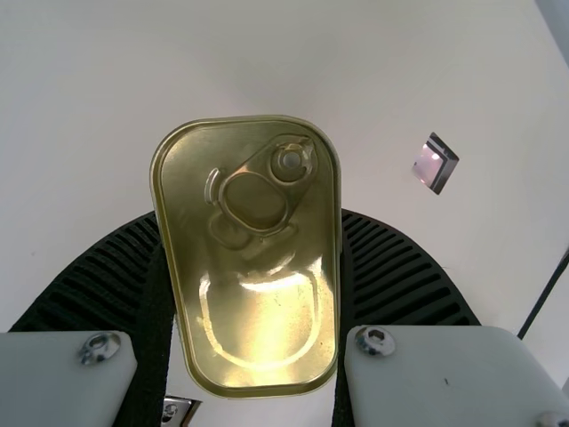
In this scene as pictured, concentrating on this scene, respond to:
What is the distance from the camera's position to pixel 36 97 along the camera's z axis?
0.223 m

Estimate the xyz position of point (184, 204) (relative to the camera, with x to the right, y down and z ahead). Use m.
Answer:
(-0.029, -0.001, 0.100)

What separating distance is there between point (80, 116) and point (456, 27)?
0.366 metres

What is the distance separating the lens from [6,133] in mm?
221

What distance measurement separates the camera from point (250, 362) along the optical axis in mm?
110

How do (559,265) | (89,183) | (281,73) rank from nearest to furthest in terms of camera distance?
(89,183), (281,73), (559,265)

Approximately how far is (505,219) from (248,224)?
503 millimetres

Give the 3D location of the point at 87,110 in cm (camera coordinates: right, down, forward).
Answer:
(-13.6, -6.7, 23.7)

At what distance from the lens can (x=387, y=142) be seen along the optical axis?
0.359m

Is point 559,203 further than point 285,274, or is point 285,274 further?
point 559,203

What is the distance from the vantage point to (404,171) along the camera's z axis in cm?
38.0

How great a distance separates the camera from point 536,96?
448 millimetres

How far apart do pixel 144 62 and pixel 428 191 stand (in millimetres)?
324

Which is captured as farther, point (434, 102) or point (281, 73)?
point (434, 102)

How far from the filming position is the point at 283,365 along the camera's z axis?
4.34 inches

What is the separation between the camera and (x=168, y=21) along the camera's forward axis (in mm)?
245

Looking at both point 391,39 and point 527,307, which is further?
point 527,307

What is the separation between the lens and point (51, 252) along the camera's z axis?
24.9 centimetres

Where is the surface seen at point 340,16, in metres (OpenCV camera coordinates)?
(0.048, -0.167, 0.300)

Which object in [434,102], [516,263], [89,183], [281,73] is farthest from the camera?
[516,263]

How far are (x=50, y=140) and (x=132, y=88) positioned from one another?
0.215ft

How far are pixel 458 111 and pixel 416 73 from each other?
80 millimetres

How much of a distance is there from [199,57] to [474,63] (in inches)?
12.07
